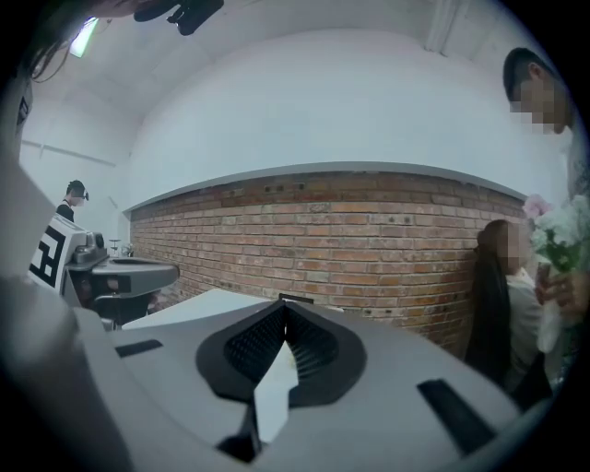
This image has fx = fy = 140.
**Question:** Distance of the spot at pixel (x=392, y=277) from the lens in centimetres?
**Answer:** Roughly 57.1 cm

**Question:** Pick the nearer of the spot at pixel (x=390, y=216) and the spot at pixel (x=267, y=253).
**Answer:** The spot at pixel (x=390, y=216)

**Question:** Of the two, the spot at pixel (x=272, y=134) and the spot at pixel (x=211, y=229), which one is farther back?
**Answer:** The spot at pixel (x=211, y=229)

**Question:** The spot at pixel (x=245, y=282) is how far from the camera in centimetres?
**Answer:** Roughly 78.2 cm

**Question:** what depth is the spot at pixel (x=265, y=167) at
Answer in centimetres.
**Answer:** Roughly 60.2 cm

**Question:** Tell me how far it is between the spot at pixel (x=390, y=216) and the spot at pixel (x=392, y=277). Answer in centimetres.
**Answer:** Roughly 29.5 cm

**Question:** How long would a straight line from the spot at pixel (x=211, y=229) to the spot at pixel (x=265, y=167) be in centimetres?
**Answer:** Roughly 55.3 cm

